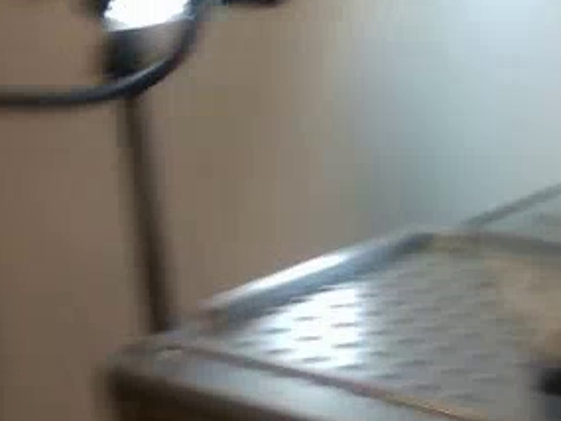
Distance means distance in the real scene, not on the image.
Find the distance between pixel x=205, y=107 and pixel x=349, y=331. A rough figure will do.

Looks like 1.2 m.

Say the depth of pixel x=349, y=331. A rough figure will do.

That's 0.5 m.

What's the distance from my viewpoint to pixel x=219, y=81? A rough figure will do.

The depth is 1.7 m.

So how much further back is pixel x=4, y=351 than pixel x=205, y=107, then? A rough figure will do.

0.5 m more distance.

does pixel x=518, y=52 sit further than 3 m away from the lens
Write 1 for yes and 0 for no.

0

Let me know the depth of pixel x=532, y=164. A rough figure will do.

That's 1.4 m.

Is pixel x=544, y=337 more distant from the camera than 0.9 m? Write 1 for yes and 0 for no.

0

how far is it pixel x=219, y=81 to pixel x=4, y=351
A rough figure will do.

It's about 0.8 m.

